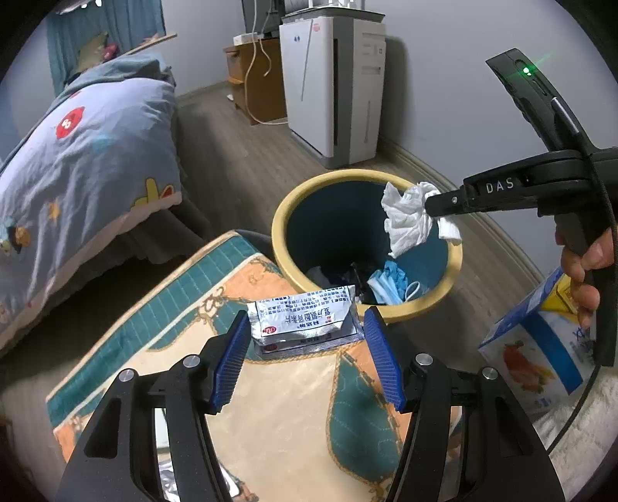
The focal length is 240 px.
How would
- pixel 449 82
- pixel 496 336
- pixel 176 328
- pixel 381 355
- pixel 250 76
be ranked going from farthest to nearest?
pixel 250 76
pixel 449 82
pixel 496 336
pixel 176 328
pixel 381 355

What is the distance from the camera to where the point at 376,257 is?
1.624 feet

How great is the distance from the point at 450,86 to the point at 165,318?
2.864 ft

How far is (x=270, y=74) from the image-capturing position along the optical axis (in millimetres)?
964

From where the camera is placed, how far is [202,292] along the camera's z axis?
0.938ft

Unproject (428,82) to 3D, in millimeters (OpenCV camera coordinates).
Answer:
(381, -552, 541)

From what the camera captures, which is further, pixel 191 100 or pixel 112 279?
pixel 191 100

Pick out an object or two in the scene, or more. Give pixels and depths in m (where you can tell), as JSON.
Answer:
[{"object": "white appliance", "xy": [332, 89], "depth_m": 0.608}, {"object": "foil pack", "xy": [170, 483]}, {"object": "blue carton", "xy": [537, 348]}, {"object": "tissue", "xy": [408, 216], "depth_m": 0.180}, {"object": "blue quilt", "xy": [89, 162]}]

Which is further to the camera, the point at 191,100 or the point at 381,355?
the point at 191,100

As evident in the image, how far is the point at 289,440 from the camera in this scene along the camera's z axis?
0.183 meters

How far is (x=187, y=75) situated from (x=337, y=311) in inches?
119.05

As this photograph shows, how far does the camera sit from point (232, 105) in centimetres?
152.8

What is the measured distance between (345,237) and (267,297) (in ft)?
0.774

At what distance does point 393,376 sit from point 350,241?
0.415 metres

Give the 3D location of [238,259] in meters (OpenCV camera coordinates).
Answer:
(-0.095, 0.006, 0.313)

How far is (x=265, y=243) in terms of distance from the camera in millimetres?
435

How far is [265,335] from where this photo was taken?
110mm

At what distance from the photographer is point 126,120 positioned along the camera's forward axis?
23.8cm
